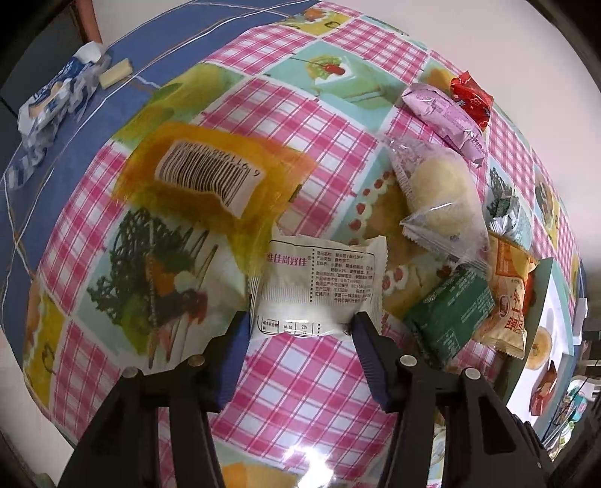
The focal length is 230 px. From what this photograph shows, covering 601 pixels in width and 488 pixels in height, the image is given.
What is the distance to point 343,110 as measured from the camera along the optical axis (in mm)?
155

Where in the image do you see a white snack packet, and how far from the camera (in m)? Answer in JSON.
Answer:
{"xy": [319, 285], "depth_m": 0.109}

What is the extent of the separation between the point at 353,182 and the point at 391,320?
9.2 cm

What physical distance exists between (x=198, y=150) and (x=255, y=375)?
0.388ft

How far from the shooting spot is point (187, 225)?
0.404 ft

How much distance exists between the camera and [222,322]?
0.119m

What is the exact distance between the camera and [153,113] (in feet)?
0.426

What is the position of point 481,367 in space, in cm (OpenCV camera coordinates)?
(16.3, 9.8, 14.0)

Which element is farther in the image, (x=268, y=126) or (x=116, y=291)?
(x=268, y=126)

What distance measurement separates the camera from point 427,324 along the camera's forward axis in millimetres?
114

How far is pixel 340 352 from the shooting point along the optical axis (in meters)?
0.125

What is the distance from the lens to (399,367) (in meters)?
0.070

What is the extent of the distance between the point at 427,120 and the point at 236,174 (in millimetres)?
181

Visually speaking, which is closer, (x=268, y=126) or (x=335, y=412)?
(x=335, y=412)

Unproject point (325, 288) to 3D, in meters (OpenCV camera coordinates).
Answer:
(0.012, 0.015, 0.110)

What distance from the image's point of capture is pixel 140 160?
0.296 feet

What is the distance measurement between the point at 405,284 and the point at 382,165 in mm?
86

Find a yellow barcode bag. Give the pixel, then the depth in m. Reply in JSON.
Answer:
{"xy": [210, 176], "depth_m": 0.086}

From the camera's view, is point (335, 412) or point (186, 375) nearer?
point (186, 375)
